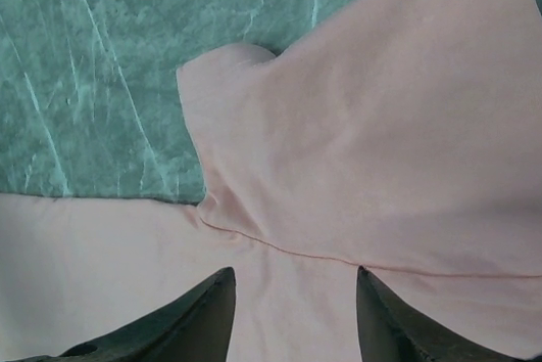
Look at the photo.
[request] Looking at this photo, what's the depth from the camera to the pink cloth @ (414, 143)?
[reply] 185 millimeters
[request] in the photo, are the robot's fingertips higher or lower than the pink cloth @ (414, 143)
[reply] lower
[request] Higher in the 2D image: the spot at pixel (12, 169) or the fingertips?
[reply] the spot at pixel (12, 169)
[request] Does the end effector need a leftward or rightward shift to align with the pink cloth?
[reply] right
